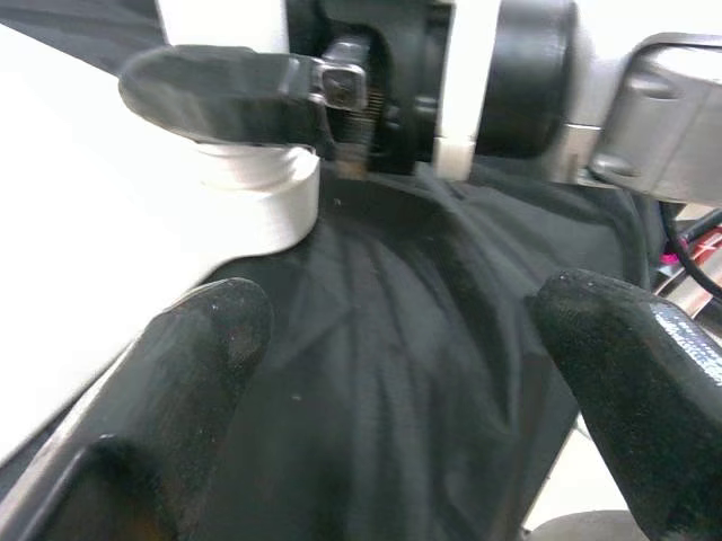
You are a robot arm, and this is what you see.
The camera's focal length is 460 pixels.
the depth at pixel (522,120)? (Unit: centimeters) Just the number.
10.6
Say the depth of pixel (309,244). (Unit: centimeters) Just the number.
19.7
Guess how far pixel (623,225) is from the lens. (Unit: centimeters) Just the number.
22.9
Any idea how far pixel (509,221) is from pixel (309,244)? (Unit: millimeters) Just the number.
96
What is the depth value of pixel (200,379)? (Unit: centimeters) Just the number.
6.6
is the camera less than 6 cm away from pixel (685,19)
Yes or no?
no
